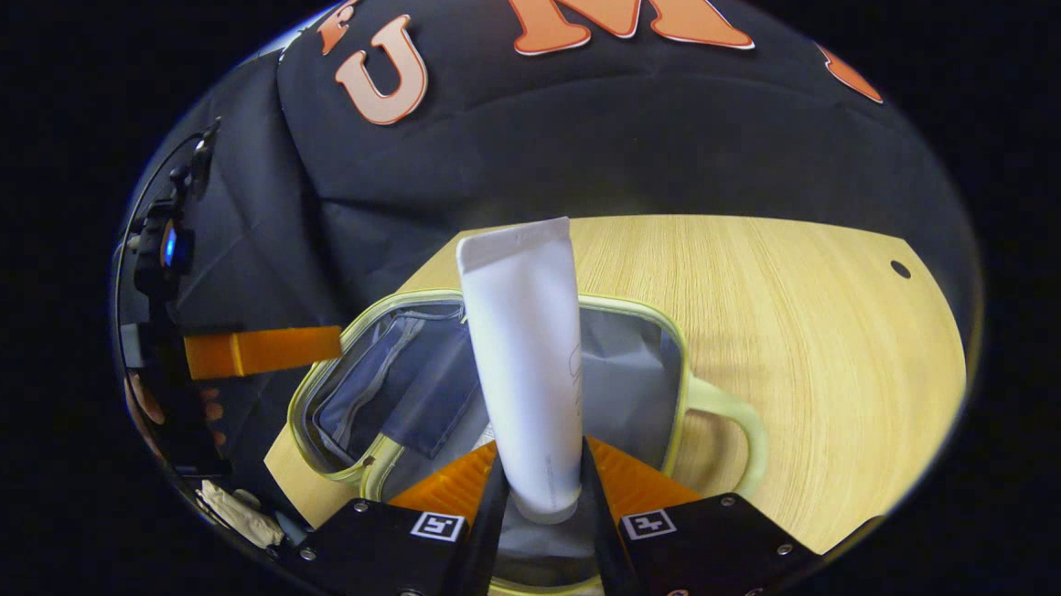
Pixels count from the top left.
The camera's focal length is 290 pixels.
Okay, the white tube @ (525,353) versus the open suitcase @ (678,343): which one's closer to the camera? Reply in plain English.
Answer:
Of the white tube @ (525,353) and the open suitcase @ (678,343), the lower depth value goes to the white tube.
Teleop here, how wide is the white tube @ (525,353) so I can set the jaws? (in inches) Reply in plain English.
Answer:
The white tube @ (525,353) is roughly 1.4 in across.
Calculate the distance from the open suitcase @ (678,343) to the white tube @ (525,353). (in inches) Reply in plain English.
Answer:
Measured in 3D, the distance from the open suitcase @ (678,343) to the white tube @ (525,353) is 6.6 in.
